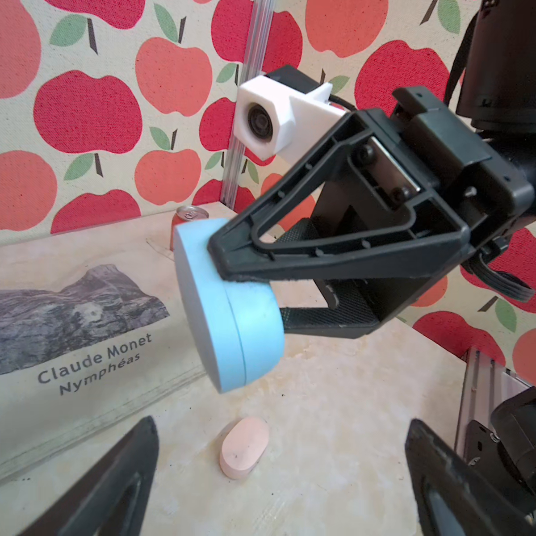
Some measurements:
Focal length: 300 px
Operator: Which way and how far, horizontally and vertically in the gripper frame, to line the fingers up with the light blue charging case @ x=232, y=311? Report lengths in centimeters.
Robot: Left by 1.6 centimeters, up by 3.2 centimeters.
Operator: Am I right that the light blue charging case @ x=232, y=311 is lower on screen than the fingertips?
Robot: No.
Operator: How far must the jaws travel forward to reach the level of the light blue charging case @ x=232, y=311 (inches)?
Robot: Approximately 0.6 inches.
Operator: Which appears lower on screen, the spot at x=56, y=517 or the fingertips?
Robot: The spot at x=56, y=517.
